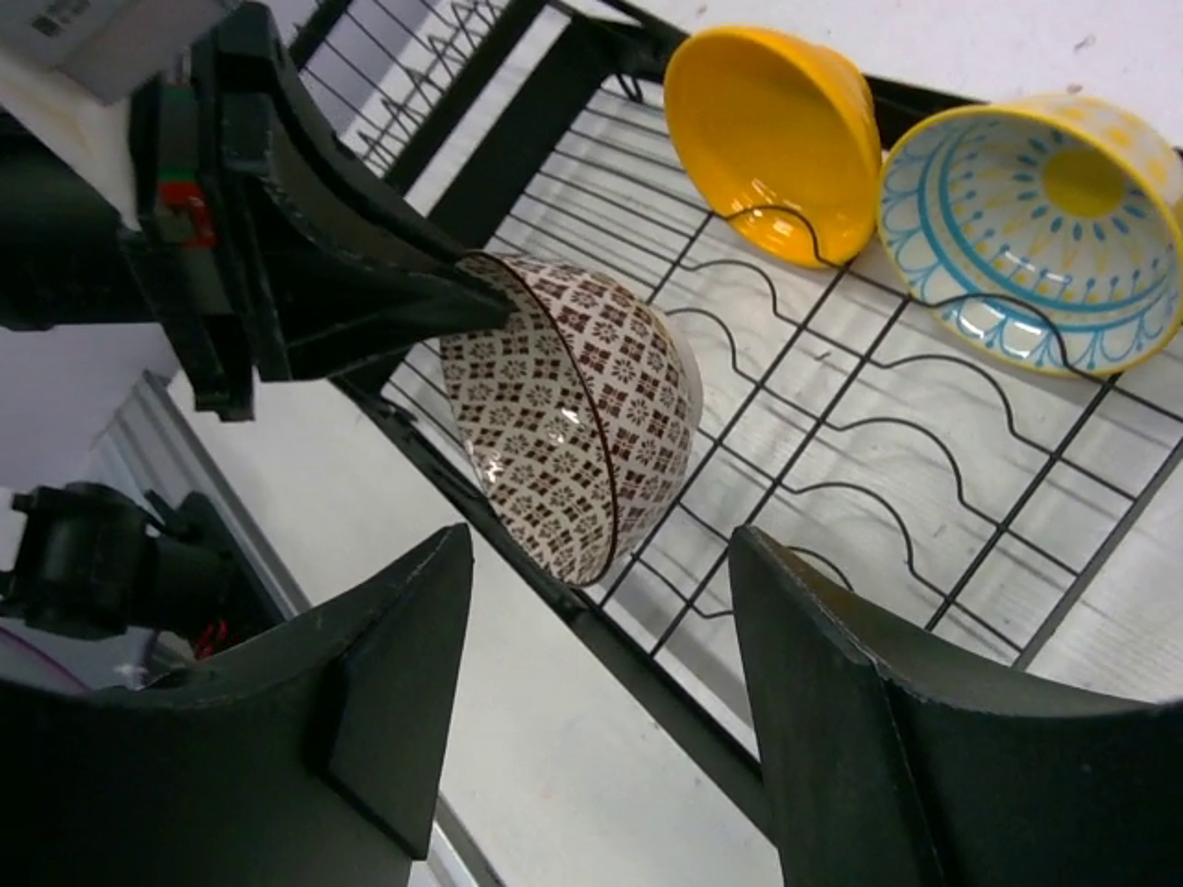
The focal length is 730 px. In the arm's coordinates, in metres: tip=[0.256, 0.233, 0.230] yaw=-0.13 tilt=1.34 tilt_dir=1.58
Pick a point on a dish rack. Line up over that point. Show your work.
Dish rack: at (971, 490)
Where the gripper would land: (840, 672)
Offset right in the picture ~ 0.067 m
Offset up in the picture ~ 0.072 m
Picture right, in the arm's axes = (cos(yaw), sin(yaw)) = (cos(-0.13), sin(-0.13)) = (0.992, -0.130)
Picture up, in the arm's axes = (-sin(yaw), cos(yaw)) = (0.130, 0.992)
Move = offset right * picture right + offset up * picture up = 0.067 * (0.992, -0.130) + 0.072 * (0.130, 0.992) = (0.076, 0.063) m
New position = tip + move = (0.256, 0.233) + (0.076, 0.063) = (0.332, 0.296) m
Distance to move = sqrt(0.076**2 + 0.063**2) = 0.099 m
Lined up before moving (within 0.02 m)? 0.099 >= 0.02, so no
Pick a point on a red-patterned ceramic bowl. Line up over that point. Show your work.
Red-patterned ceramic bowl: at (557, 470)
Where the gripper would land: (840, 672)
Offset right in the picture ~ -0.072 m
Offset up in the picture ~ 0.066 m
Picture right, in the arm's axes = (cos(yaw), sin(yaw)) = (cos(-0.13), sin(-0.13)) = (0.992, -0.130)
Picture up, in the arm's axes = (-sin(yaw), cos(yaw)) = (0.130, 0.992)
Move = offset right * picture right + offset up * picture up = -0.072 * (0.992, -0.130) + 0.066 * (0.130, 0.992) = (-0.063, 0.075) m
New position = tip + move = (0.256, 0.233) + (-0.063, 0.075) = (0.193, 0.308) m
Distance to move = sqrt((-0.063)**2 + 0.075**2) = 0.098 m
Lined up before moving (within 0.02 m)? 0.098 >= 0.02, so no
